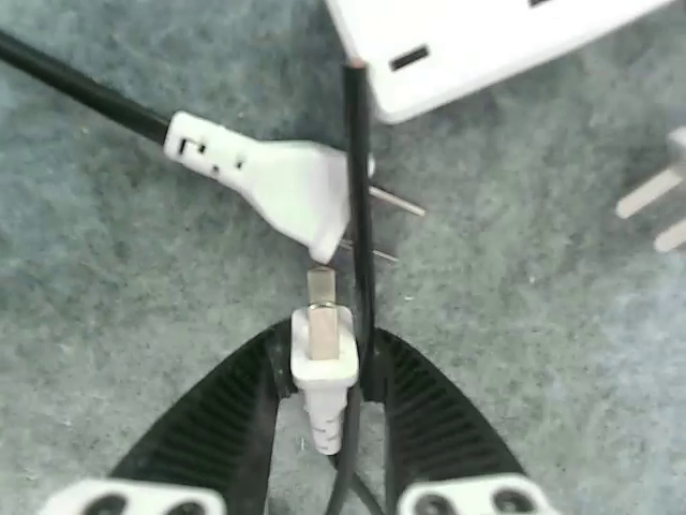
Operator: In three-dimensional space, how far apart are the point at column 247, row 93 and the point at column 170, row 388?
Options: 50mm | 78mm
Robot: 78mm
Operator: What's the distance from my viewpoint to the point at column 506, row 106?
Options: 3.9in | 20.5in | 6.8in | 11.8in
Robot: 3.9in
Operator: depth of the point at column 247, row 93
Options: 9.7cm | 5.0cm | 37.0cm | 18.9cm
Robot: 9.7cm
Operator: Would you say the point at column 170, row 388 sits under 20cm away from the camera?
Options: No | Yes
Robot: Yes
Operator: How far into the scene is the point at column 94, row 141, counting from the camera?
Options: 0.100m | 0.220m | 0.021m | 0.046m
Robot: 0.100m
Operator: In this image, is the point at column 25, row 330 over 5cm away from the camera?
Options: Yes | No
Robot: Yes
